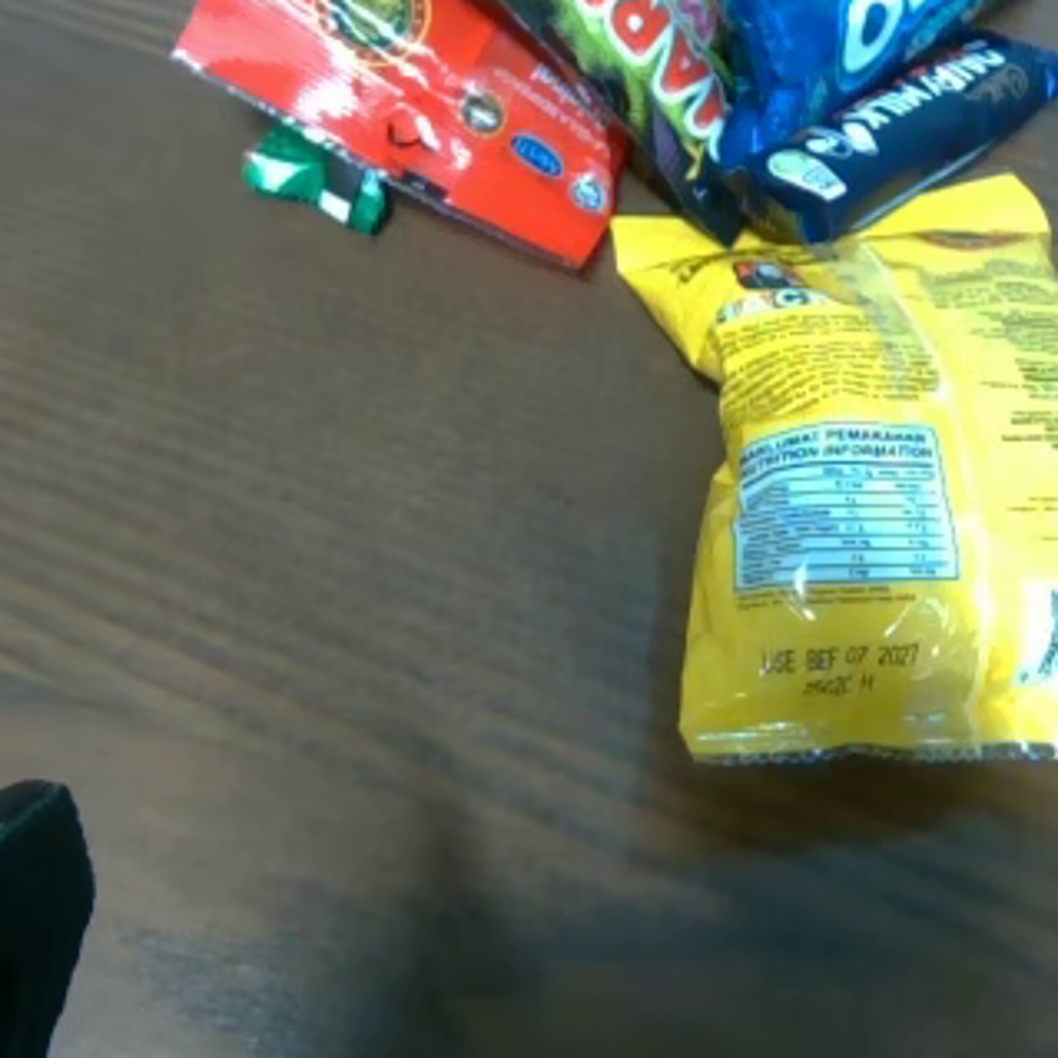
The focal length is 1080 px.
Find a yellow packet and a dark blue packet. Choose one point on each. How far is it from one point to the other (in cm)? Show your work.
Yellow packet: at (950, 608), depth ≈ 19.2 cm
Dark blue packet: at (920, 127), depth ≈ 29.1 cm
Offset in the image plane ≈ 12.0 cm
Depth offset = 29.1 - 19.2 = 9.9 cm
Total distance = √(offset in the image plane² + depth offset²) = √(12.0² + 9.9²) = 15.6 cm
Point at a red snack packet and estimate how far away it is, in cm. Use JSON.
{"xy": [339, 31], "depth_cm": 26.3}
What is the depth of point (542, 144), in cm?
27.5
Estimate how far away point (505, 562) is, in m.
0.23
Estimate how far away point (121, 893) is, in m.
0.19
